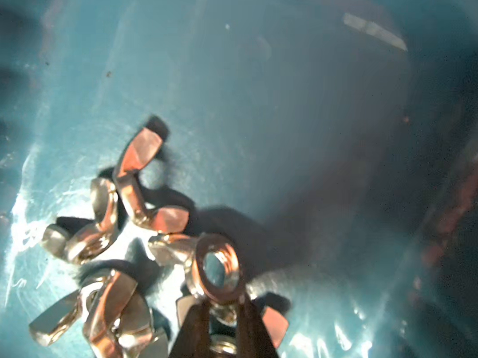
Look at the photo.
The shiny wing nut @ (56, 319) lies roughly 0.055 metres from the fingertips.
